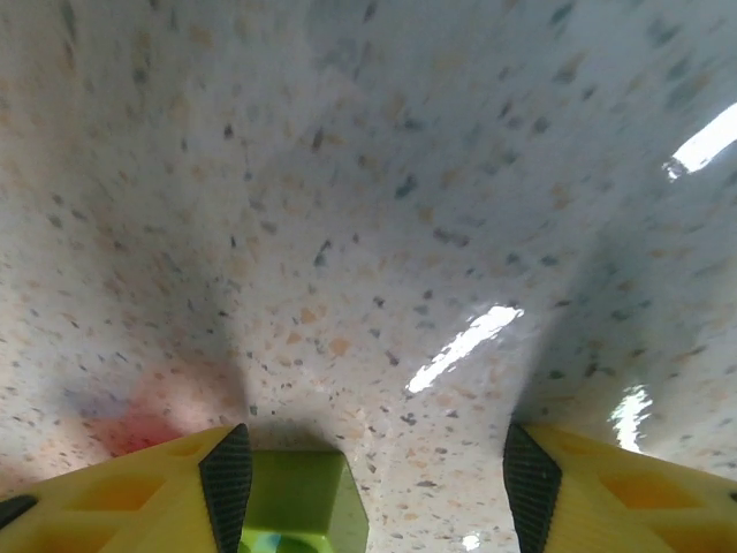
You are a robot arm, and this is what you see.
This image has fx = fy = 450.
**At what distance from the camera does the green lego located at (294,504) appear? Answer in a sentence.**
The camera is 9 cm from the green lego located at (294,504).

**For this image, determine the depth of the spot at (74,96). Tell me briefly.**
Somewhere near 7 cm.

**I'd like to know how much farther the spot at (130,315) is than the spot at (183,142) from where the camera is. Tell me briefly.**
Looks like 2 cm.

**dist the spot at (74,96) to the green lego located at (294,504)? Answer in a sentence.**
It comes to 8 cm.

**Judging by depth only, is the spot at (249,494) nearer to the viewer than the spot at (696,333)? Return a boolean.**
False

